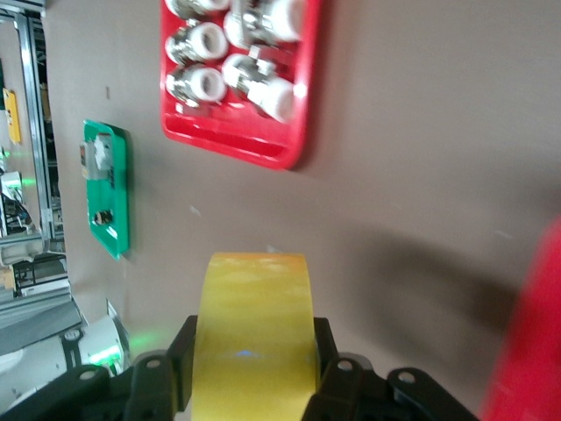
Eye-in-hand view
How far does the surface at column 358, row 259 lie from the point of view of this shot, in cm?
34.6
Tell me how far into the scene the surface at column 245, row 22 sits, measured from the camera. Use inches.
13.2
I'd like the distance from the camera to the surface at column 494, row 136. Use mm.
242
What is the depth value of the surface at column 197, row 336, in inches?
5.4
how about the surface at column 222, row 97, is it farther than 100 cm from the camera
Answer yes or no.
No.
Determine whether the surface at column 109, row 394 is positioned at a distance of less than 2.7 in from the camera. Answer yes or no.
No.
